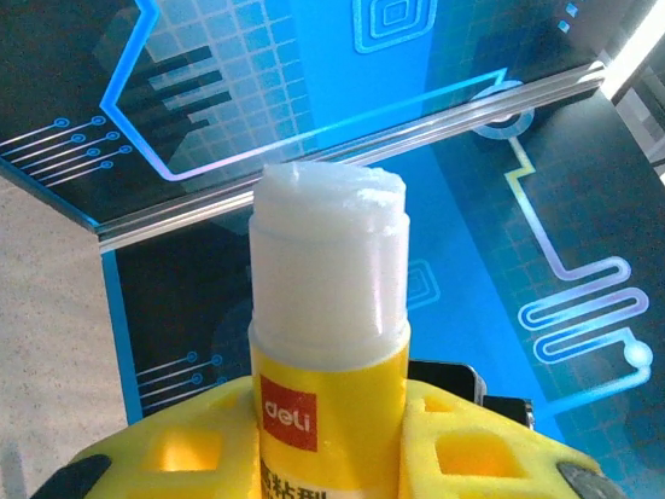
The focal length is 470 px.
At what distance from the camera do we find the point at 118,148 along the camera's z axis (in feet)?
2.165

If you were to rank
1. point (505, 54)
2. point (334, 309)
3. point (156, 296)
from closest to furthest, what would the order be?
point (334, 309)
point (505, 54)
point (156, 296)

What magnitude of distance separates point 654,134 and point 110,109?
3.005 metres

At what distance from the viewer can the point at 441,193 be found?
0.828 meters

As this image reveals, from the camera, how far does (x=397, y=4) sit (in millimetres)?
585

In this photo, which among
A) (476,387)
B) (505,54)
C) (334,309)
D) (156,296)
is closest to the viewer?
(334,309)

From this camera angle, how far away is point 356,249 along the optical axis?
0.198 ft

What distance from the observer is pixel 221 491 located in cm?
5.9

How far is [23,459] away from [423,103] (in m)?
0.737

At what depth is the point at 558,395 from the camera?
2.340ft

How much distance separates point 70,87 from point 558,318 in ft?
2.482

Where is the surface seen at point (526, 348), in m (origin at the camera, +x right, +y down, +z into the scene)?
(0.302, 0.154, 0.738)

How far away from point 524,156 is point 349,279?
860mm

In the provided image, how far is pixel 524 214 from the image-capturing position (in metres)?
0.802

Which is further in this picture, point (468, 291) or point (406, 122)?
point (406, 122)

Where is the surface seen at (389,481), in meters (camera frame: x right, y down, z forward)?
(0.009, 0.036, 0.073)

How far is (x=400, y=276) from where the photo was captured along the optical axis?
6.7 cm

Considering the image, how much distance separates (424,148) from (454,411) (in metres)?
0.819

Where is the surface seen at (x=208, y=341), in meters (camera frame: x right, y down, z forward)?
(-0.208, 0.153, 0.786)

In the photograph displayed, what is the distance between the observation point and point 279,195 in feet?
0.201

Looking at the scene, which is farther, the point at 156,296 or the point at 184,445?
the point at 156,296

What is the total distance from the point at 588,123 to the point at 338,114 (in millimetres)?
457

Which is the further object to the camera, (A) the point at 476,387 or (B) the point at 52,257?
(B) the point at 52,257
